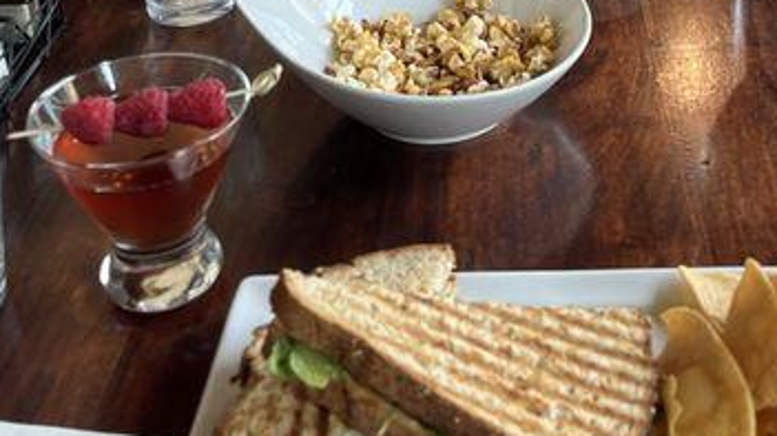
How far from the camera would you say the white bowl is?
Answer: About 1013mm from the camera.
Along the camera's depth axis, how much farther is the spot at (357,242) than the toasted bread slice near (490,372)?
Answer: Around 135mm, I think.
How far does the martini glass near (144,178) lie from the point of view of this shot?
Answer: Approximately 759mm.
If you measured straight from the martini glass near (144,178) to the toasted bread slice near (490,372) with a ruler, what would you get?
Answer: The distance is about 179mm.
Find the real distance, not the image one, between the white bowl near (421,1) and the spot at (357,242).
Answer: Roughly 225mm in a straight line.
Find the distance between the spot at (315,421) and the spot at (180,361).
Answer: The distance is about 102mm.
